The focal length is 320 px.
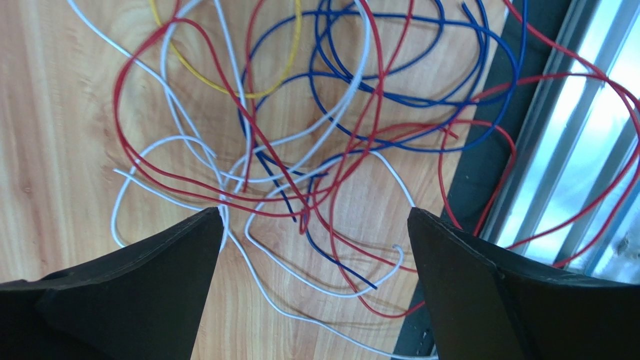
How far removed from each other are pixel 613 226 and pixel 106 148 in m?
0.305

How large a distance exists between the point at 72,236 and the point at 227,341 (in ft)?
0.427

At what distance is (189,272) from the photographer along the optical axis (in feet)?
0.367

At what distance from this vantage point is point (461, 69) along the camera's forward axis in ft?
0.544

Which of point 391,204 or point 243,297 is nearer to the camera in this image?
point 391,204

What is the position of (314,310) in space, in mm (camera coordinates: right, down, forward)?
(-1, 93, 227)

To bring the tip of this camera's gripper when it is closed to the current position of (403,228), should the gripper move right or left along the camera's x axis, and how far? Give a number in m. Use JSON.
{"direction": "right", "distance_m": 0.055}

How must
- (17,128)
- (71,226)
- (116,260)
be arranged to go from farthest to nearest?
(71,226), (17,128), (116,260)

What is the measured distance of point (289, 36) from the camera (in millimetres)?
163

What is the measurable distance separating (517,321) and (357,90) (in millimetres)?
131

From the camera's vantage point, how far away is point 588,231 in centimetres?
19.3

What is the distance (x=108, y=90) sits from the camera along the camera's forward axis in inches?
6.95

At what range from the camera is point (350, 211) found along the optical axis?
0.647 ft

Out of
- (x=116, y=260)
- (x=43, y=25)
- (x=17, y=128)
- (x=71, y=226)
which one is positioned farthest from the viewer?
(x=71, y=226)

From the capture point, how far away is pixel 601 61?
0.532ft

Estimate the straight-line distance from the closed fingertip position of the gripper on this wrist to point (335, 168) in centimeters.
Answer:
4.6

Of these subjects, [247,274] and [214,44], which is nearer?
[214,44]

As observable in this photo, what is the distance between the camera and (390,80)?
0.555 ft

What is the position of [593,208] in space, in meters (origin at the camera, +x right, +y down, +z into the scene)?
(0.163, 0.017, 0.187)

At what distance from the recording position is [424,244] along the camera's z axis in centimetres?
12.7

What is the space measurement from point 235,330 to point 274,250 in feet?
0.252

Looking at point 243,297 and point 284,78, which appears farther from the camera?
point 243,297

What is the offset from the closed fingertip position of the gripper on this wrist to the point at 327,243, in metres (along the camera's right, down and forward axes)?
(0.008, 0.024, 0.057)

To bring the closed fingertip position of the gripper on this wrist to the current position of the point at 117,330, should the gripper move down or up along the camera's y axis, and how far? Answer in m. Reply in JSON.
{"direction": "down", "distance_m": 0.017}

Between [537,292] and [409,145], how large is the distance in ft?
0.416

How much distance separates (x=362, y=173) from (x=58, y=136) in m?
0.179

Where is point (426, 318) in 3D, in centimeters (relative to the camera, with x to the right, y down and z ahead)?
(8.1, 10.2, 23.3)
